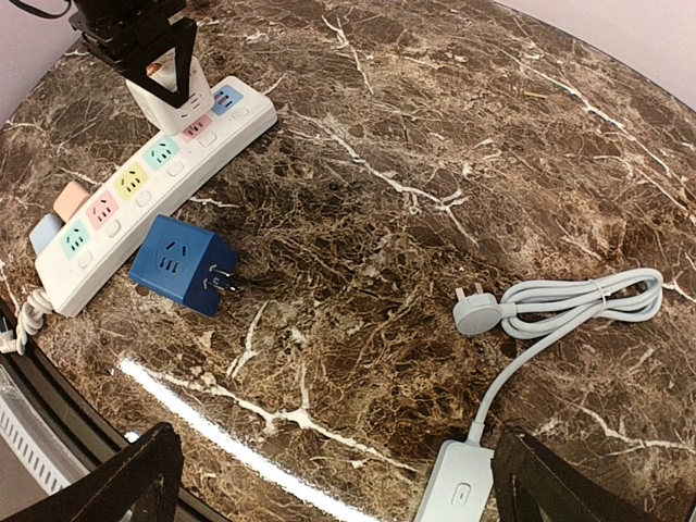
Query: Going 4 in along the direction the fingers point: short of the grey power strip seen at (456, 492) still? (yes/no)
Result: No.
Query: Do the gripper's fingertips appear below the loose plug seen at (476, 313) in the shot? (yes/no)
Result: Yes.
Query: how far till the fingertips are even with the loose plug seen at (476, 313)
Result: 15.9 cm in the pointing direction.
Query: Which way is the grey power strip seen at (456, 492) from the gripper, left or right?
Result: The answer is right.
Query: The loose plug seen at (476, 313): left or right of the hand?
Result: Right, as far as I can tell.
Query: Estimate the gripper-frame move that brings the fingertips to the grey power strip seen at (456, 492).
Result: Move the gripper 8.4 cm right, 15.8 cm down and 6.9 cm forward.
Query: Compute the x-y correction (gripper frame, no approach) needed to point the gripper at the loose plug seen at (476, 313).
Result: The alignment correction needed for the loose plug seen at (476, 313) in the gripper's frame is 10.3 cm right and 6.1 cm down.
